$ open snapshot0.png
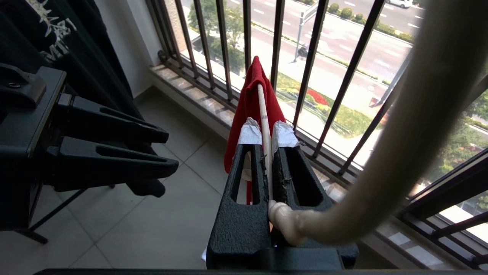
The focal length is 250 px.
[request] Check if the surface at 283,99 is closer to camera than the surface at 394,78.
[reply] no
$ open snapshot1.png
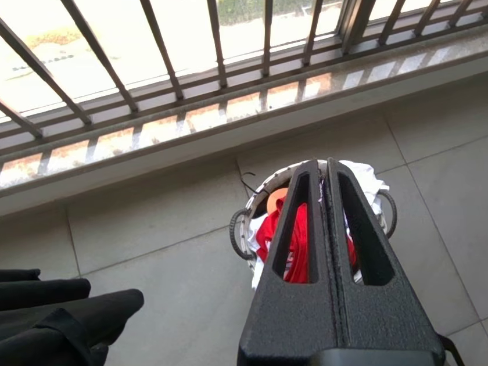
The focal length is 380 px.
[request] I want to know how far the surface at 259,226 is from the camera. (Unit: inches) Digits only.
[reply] 39.4
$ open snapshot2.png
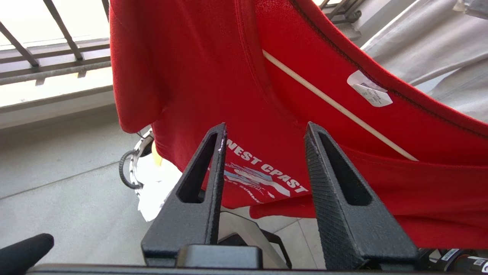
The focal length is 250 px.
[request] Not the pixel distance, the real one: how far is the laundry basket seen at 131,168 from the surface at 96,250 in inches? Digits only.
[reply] 18.9
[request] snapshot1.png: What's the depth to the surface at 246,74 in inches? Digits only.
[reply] 45.9
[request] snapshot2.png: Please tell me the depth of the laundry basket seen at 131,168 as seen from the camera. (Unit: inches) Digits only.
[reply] 34.0
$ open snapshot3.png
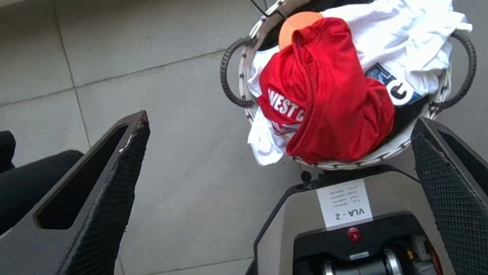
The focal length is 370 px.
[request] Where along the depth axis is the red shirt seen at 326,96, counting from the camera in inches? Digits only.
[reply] 24.3
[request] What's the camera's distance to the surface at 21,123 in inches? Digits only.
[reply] 46.3
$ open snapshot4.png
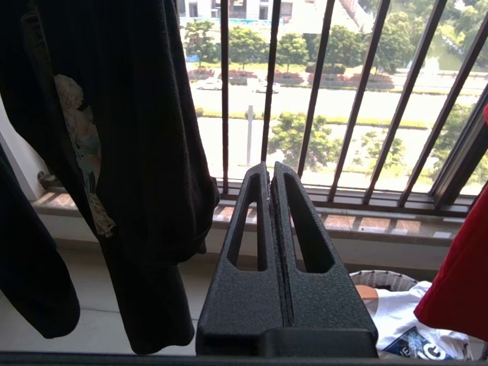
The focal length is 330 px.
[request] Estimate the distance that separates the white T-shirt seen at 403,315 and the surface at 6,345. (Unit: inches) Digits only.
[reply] 51.3
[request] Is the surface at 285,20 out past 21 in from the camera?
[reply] yes
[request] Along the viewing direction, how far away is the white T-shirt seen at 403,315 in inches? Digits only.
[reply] 33.1
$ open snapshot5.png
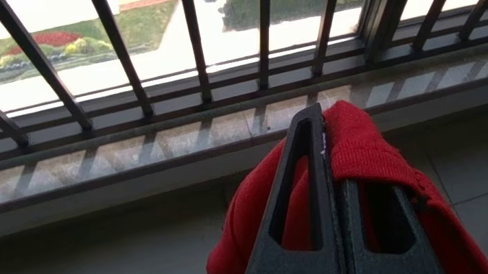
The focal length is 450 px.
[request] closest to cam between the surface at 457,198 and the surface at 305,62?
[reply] surface at 305,62
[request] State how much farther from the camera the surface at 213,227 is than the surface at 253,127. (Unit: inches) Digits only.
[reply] 6.9
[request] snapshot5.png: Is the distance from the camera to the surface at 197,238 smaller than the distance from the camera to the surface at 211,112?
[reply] no
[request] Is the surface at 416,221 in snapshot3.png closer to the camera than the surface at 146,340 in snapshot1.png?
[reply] yes
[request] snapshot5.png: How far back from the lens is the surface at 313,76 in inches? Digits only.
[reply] 41.4
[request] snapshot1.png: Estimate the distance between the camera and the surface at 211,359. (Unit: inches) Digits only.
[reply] 48.5
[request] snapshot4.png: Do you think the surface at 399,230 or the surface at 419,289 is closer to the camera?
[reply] surface at 419,289
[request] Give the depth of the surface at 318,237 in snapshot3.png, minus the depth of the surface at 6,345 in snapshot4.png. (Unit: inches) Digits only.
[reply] -12.5
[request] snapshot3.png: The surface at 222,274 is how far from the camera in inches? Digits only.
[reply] 44.7
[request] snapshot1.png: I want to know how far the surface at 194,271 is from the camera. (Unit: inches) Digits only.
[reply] 52.1
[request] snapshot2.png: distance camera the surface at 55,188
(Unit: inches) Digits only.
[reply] 41.9
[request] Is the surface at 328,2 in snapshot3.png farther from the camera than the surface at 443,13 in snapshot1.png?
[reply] no
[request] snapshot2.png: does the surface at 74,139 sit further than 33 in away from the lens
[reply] yes
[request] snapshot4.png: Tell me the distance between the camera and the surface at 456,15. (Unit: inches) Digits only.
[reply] 33.0
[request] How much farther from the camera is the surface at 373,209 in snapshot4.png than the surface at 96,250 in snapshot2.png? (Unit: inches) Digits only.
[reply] 7.3
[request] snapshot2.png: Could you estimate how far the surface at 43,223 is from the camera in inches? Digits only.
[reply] 40.3
